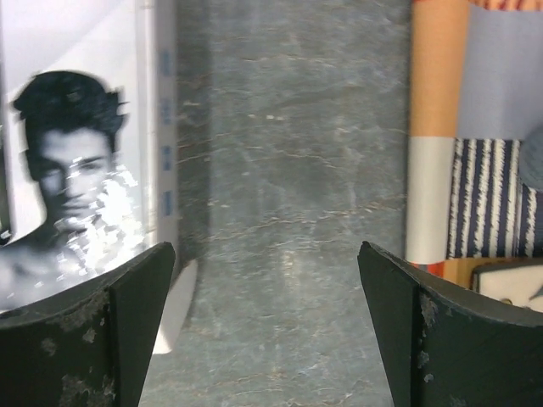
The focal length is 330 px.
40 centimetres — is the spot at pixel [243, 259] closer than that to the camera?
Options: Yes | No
Yes

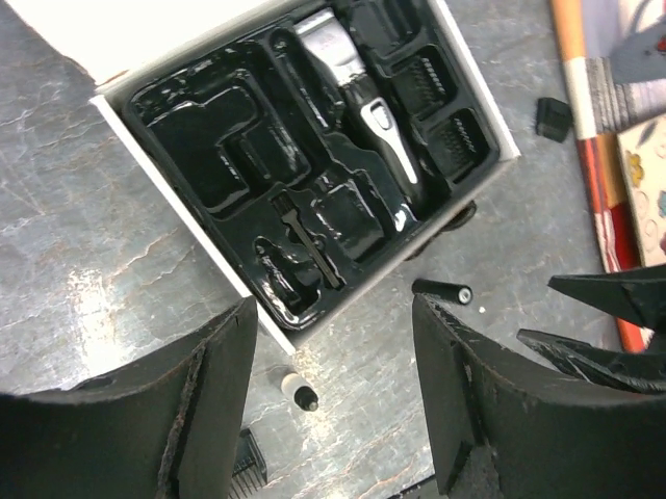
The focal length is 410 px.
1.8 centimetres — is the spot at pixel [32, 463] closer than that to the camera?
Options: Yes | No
No

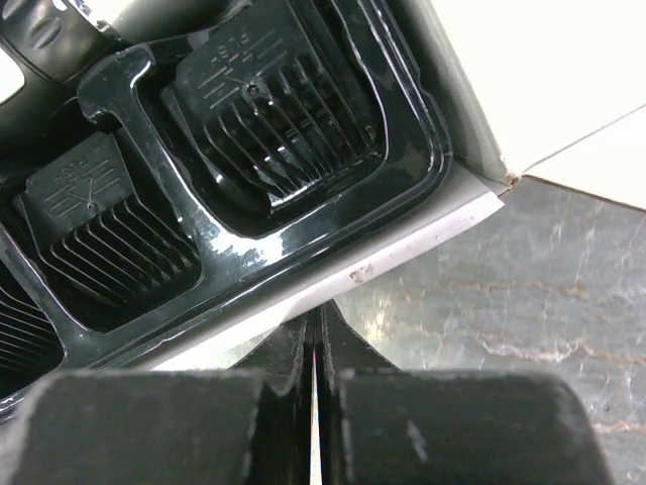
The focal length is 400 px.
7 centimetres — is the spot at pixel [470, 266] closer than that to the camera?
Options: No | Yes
No

